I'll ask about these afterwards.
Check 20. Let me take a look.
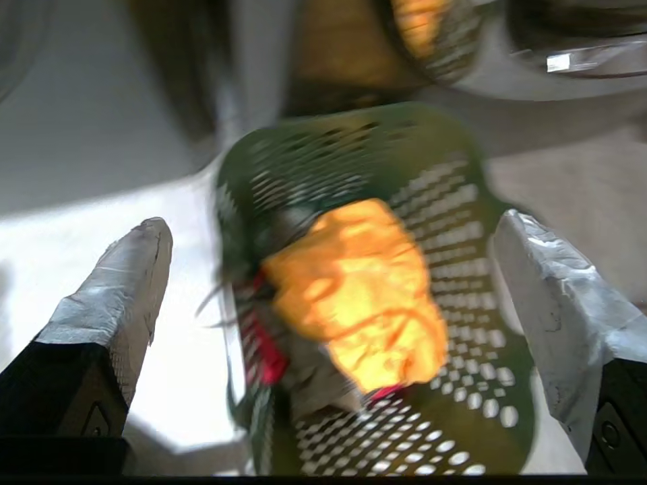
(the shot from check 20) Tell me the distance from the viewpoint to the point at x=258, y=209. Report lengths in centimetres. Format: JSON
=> {"value_cm": 61.7}
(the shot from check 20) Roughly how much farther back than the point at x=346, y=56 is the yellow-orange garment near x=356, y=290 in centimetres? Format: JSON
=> {"value_cm": 16.0}
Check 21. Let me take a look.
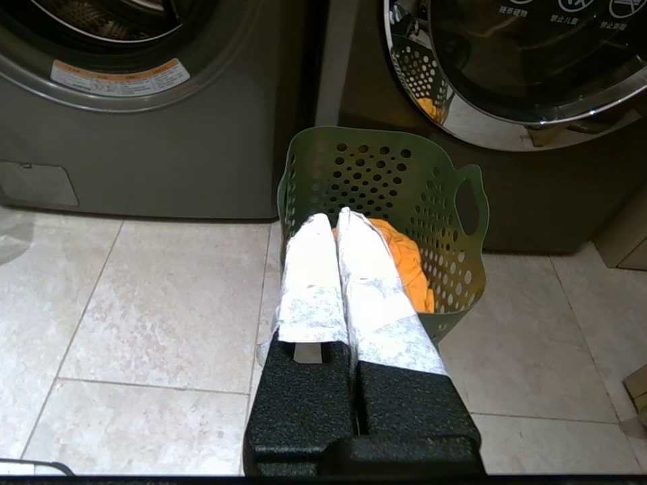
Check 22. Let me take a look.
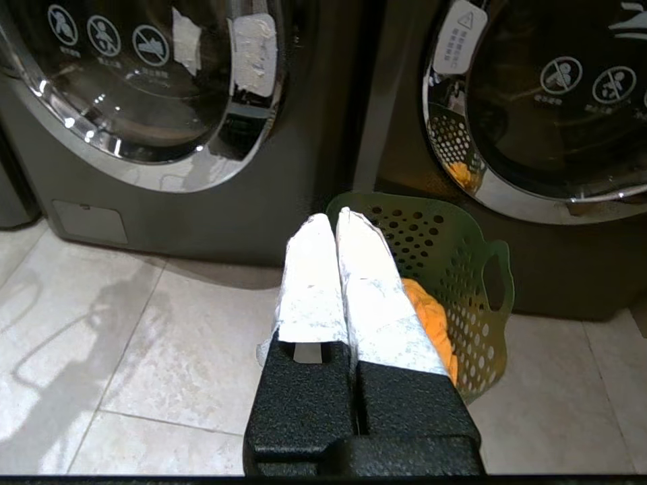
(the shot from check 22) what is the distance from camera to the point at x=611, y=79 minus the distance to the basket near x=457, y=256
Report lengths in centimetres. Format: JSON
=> {"value_cm": -19.7}
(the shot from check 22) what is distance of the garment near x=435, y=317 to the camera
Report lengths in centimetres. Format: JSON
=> {"value_cm": 79.8}
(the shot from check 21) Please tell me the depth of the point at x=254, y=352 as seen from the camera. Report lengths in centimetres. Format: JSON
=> {"value_cm": 81.0}
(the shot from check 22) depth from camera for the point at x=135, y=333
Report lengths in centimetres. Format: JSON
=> {"value_cm": 90.7}
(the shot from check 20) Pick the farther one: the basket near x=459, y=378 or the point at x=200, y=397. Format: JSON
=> {"value": "point at x=200, y=397"}
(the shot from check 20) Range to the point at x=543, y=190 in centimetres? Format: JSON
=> {"value_cm": 81.0}
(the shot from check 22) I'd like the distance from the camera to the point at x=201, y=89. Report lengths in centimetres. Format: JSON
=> {"value_cm": 75.1}
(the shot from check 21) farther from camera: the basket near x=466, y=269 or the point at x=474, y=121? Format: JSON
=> {"value": "point at x=474, y=121"}
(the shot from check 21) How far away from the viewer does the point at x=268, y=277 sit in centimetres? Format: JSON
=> {"value_cm": 93.0}
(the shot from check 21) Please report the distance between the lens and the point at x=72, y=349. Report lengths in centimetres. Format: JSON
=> {"value_cm": 76.3}
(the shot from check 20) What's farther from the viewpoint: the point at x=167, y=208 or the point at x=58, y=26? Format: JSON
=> {"value": "point at x=167, y=208"}
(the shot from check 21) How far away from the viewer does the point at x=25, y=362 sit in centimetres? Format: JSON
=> {"value_cm": 73.4}
